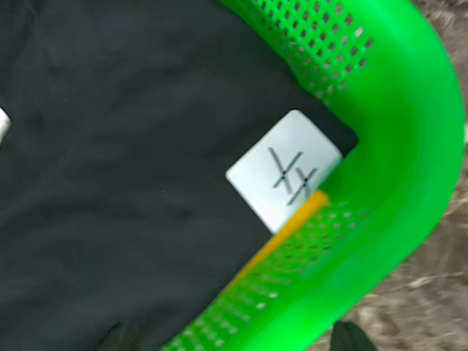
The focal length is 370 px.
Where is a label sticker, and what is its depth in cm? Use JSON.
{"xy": [282, 169], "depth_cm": 17.5}
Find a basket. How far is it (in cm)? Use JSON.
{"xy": [420, 73], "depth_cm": 15.6}
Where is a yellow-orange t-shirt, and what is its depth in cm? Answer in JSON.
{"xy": [282, 233], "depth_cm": 17.8}
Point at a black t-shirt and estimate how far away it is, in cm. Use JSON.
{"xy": [48, 213], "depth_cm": 18.6}
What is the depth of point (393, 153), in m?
0.17
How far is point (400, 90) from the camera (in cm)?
16.3
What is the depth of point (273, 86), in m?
0.19
